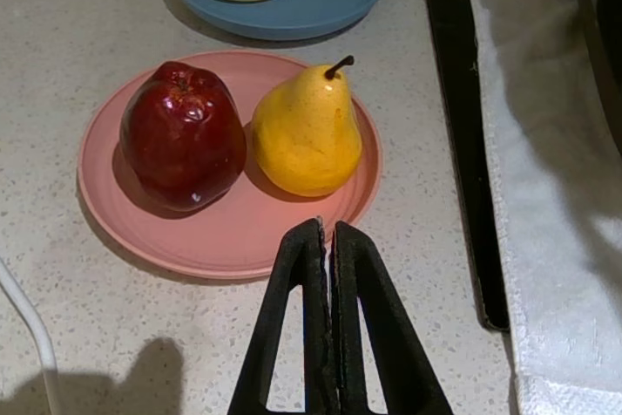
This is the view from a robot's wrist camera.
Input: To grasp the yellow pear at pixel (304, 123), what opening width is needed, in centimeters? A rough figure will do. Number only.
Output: 7
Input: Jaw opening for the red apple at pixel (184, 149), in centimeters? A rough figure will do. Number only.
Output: 7
